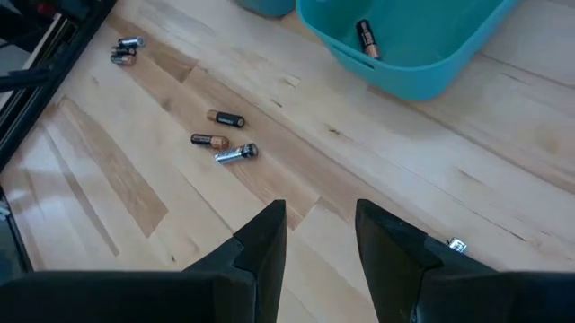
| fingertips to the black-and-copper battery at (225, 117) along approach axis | 0.243 m. |
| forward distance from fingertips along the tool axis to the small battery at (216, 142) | 0.230 m. |
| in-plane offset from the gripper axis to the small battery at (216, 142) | Left 0.096 m, then down 0.039 m. |
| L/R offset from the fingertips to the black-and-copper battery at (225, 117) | Left 0.088 m. |
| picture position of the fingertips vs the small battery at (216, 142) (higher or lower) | Lower. |
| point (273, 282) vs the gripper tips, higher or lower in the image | Lower. |
